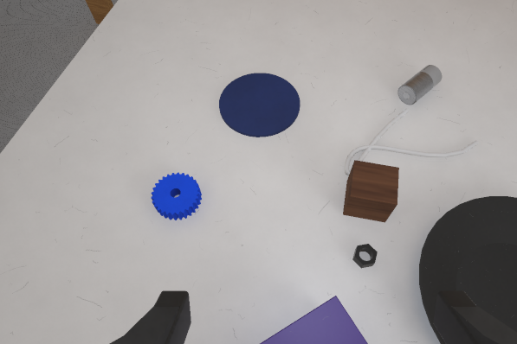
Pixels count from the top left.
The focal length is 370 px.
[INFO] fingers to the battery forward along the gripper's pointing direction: 351 mm.
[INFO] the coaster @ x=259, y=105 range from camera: 435 mm.
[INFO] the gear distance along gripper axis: 250 mm.
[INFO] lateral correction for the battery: Right.
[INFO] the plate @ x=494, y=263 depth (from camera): 346 mm.
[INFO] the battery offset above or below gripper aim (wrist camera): Up: 50 mm.
